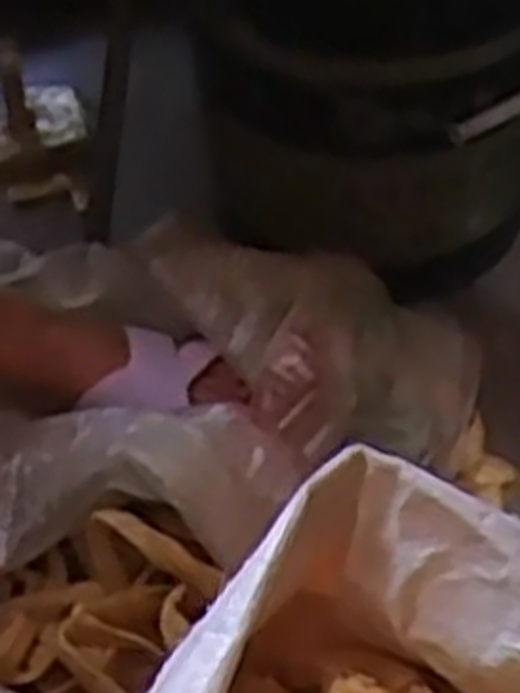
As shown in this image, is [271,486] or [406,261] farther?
[406,261]

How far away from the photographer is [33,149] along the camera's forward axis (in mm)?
1075

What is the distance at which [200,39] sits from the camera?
2.822 ft

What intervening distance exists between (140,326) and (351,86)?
21.7cm

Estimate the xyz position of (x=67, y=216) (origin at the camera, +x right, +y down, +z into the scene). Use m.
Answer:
(-0.150, -0.102, 1.052)

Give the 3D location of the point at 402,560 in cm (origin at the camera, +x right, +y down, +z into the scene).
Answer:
(4.5, 6.8, 40.8)

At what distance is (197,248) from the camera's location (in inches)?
35.53

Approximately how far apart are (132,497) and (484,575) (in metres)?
0.351

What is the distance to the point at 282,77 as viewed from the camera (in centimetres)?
83.7

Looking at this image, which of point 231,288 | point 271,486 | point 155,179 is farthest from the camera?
point 155,179

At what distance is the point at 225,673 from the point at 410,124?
21.14 inches

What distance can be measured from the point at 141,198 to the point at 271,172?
0.135 metres

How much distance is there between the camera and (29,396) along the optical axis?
87.5cm

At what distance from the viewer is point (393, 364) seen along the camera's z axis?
2.778 ft

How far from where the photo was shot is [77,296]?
3.037 ft

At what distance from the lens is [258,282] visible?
865 millimetres

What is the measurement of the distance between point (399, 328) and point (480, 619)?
48.5 centimetres

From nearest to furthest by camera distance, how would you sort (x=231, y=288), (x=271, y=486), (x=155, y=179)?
1. (x=271, y=486)
2. (x=231, y=288)
3. (x=155, y=179)

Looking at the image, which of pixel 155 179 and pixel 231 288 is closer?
pixel 231 288

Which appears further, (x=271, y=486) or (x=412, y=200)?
(x=412, y=200)

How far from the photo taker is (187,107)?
955mm

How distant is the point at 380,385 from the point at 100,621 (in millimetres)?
237

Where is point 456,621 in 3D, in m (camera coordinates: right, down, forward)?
(0.062, 0.088, 0.407)
